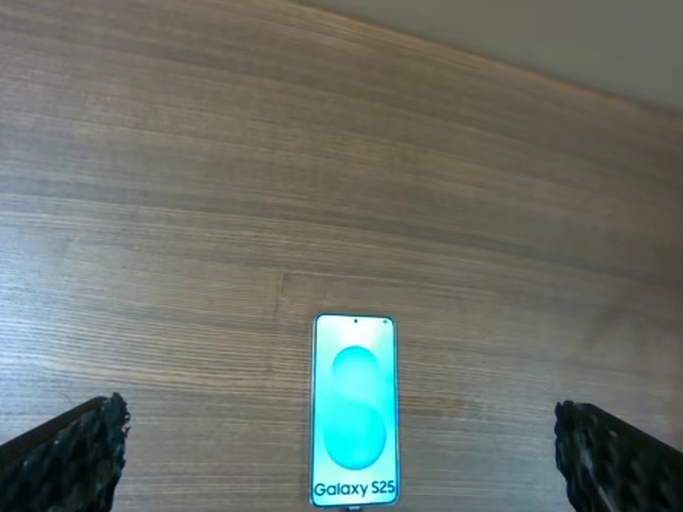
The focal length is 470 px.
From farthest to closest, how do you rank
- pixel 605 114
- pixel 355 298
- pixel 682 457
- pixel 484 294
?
pixel 605 114, pixel 484 294, pixel 355 298, pixel 682 457

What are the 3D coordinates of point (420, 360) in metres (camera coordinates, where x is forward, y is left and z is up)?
(0.403, -0.068, -0.090)

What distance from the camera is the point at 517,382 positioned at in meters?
0.423

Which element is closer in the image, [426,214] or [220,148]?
[220,148]

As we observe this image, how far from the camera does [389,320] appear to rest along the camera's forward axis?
399 mm

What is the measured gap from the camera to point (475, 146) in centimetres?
48.4

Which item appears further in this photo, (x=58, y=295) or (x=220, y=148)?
(x=220, y=148)

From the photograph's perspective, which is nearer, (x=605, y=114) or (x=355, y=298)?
(x=355, y=298)

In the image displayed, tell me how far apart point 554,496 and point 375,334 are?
0.214 m

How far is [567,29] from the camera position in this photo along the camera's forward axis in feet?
1.590

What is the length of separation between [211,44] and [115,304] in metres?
0.252

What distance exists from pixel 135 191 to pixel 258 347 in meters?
0.160

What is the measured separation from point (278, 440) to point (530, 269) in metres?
0.286

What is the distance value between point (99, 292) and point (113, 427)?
28.9cm

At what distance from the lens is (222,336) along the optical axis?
0.366 meters

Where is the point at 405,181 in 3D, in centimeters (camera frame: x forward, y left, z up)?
(45.0, -6.2, 7.1)

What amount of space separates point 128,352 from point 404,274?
233 mm

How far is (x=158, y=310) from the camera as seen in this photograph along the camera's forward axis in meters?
0.359

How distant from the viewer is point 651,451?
0.072 metres

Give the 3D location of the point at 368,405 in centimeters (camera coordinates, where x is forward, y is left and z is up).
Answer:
(37.5, -2.2, -12.0)

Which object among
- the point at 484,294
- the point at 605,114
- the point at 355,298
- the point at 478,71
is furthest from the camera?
the point at 605,114

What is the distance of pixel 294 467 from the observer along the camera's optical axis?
353 mm

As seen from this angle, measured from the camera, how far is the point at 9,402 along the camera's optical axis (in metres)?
0.317
